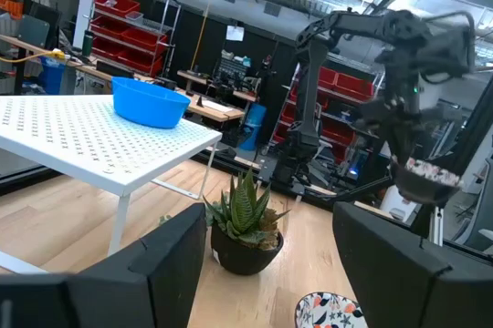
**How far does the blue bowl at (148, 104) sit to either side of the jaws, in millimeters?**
Left by 146 mm

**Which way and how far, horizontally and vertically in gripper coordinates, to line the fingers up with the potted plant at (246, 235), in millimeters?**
Left by 10 mm and down by 147 mm

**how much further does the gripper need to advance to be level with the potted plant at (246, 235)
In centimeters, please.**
21.5 cm

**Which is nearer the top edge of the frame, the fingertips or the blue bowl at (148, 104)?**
The blue bowl at (148, 104)

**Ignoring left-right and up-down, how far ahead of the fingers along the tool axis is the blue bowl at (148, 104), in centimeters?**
31.9 cm

